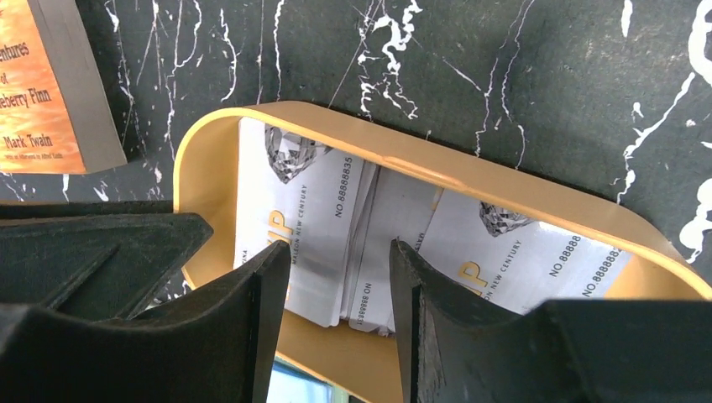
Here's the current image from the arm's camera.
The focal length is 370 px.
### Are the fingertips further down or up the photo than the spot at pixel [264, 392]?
Up

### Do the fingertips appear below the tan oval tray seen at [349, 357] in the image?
No

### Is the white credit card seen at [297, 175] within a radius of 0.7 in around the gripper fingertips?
No

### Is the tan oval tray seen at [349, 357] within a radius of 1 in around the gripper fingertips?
No

